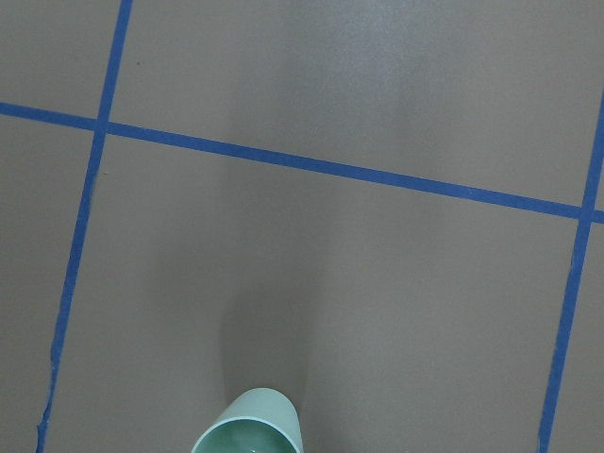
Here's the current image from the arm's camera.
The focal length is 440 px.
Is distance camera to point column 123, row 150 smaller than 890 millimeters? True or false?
True
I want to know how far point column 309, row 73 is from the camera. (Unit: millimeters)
358 millimeters
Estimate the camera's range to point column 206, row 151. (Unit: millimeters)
361 millimeters
